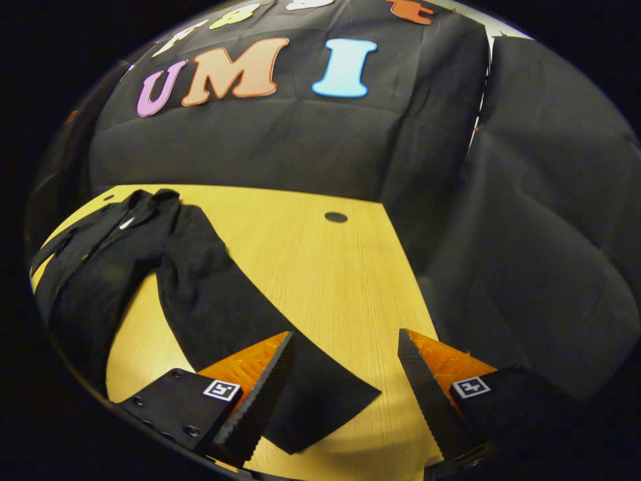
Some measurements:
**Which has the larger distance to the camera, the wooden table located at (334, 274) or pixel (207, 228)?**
pixel (207, 228)

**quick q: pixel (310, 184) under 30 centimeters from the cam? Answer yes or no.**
no

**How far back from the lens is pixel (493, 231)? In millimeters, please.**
~535 millimeters

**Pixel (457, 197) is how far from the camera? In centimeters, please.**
~66.9 centimeters

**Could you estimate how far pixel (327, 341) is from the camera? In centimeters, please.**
~22.3 centimeters

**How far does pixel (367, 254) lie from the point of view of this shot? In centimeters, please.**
~39.4 centimeters

